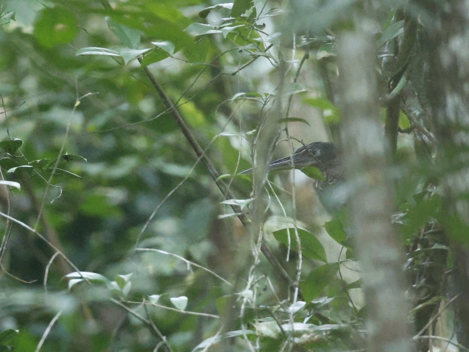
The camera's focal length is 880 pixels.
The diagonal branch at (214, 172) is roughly one centimetre across.
